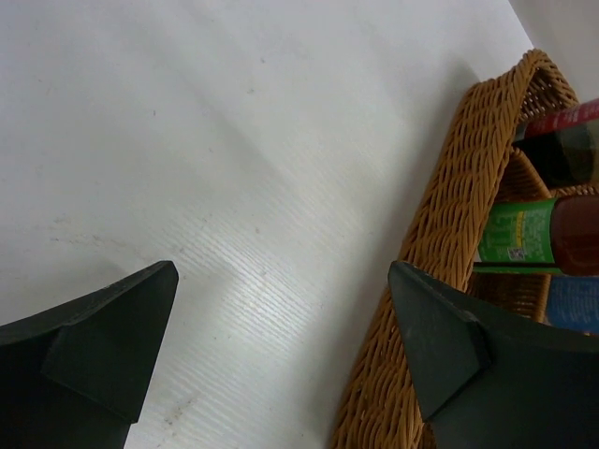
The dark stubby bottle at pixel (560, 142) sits 10 inches from the gripper's fingertips.
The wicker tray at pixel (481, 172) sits 7 inches from the gripper's fingertips.
